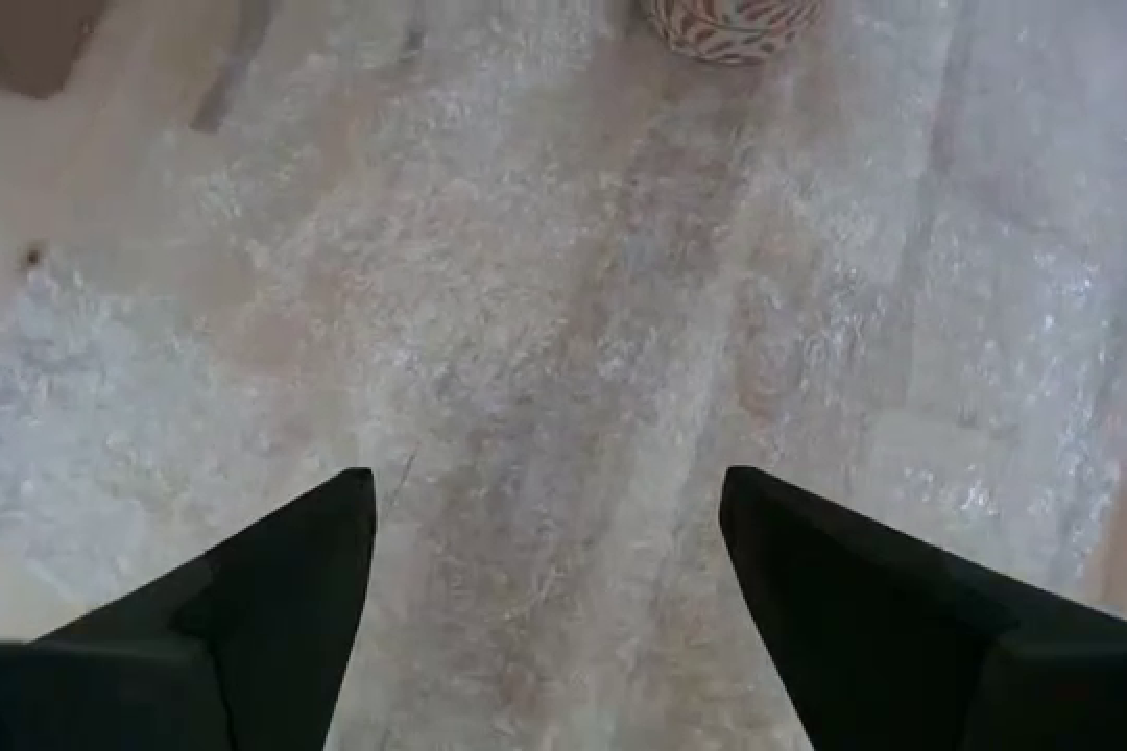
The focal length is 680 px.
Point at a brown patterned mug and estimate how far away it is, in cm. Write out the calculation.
Position in the image: (731, 32)
Edges: (658, 32), (800, 32)
Size in the image = 800 - 658 = 142 px
Physical size ≈ 4.7 cm
Depth = focal length · physical size / size in the image = 680 · 4.7 / 142 = 22.5 cm
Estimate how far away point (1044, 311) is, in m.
0.209
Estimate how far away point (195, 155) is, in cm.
22.7
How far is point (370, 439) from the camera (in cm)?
20.4
